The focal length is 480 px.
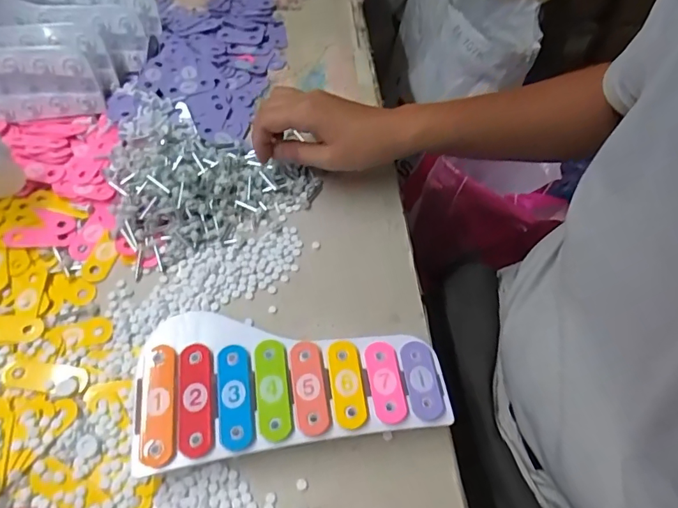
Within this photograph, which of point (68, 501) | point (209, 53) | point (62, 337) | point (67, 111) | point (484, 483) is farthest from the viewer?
point (209, 53)

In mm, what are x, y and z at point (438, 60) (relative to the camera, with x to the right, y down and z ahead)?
(177, -343, 843)

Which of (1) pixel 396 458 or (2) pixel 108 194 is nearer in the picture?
(1) pixel 396 458

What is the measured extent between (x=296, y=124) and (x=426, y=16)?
25.99 inches

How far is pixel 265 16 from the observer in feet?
2.223

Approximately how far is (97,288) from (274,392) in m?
0.205

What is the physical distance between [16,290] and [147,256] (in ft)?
0.377

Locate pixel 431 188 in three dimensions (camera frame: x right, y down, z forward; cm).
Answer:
(13.6, -9.6, 69.6)

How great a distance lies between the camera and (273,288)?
17.10 inches

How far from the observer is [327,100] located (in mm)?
427

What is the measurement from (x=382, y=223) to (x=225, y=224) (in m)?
0.155

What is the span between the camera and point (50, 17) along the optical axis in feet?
1.733

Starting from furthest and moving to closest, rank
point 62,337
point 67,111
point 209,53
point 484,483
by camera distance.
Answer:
point 209,53 > point 67,111 > point 484,483 > point 62,337

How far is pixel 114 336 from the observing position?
405 mm

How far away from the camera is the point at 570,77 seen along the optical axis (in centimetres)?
46.1

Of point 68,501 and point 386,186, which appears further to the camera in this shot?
point 386,186

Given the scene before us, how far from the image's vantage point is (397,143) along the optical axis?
1.448 ft

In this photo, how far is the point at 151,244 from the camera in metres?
0.444

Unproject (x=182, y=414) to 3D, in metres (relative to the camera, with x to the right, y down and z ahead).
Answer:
(-0.111, 0.114, 0.339)

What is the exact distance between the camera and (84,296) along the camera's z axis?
1.399 feet

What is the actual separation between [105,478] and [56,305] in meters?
0.164

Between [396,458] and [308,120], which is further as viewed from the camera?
[308,120]

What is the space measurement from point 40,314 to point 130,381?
109mm
